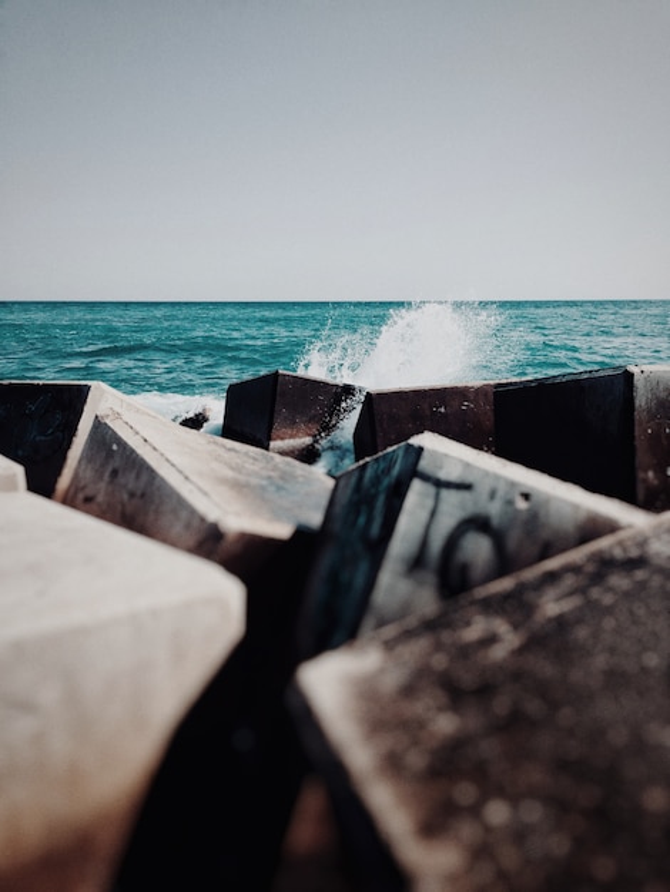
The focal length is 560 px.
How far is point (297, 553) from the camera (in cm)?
382.4
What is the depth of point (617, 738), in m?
2.702
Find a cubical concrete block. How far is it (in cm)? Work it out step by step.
Location: (439, 530)
Edges: (311, 573), (647, 513)
Apparent size = sqrt((647 - 311)**2 + (573 - 513)**2) = 341 px
Physical size ~ 210.0 cm
Distance from the camera = focal length * physical size / apparent size = 560 * 210.0 / 341 = 344.9 cm
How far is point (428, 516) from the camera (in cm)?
347.2
